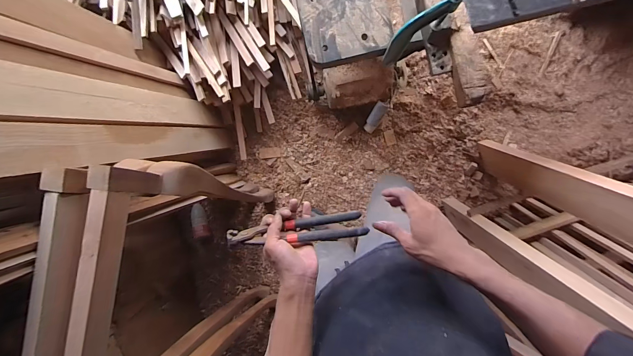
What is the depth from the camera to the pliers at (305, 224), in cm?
51.3
